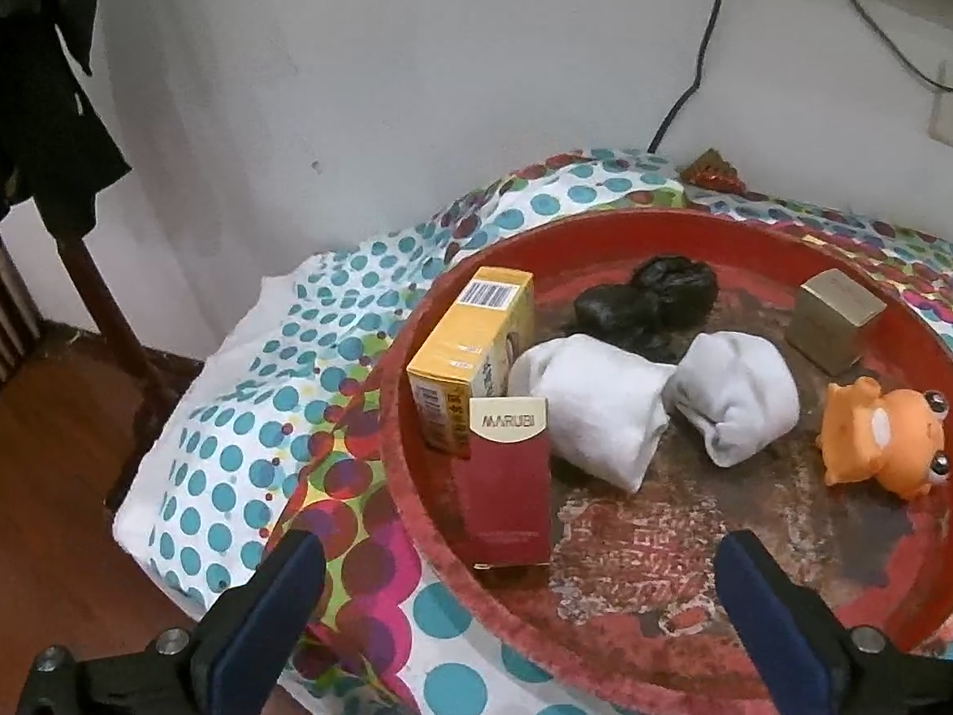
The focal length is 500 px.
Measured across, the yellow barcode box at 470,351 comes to 4.1 cm.
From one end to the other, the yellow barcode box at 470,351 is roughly 9.5 cm.
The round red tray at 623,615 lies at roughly 17.8 cm from the camera.
